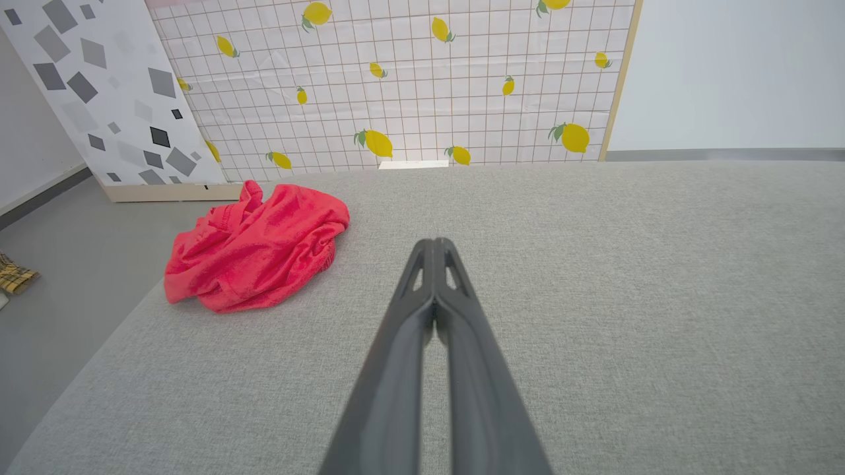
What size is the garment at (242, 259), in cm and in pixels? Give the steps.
Real size ≈ 15.5 cm
Endpoints: (196, 296), (325, 194)
Apparent size = √((325 - 196)² + (296 - 194)²) = 164 px
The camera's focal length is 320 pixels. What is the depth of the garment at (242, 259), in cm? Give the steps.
Depth = focal length · real size / apparent size = 320 · 15.5 / 164 = 30.2 cm
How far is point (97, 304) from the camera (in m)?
0.83
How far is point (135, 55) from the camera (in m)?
0.88
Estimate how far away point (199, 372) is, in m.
0.25
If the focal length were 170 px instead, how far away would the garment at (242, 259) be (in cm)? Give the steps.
Depth = focal length · real size / apparent size = 170 · 15.5 / 164 = 16.1 cm
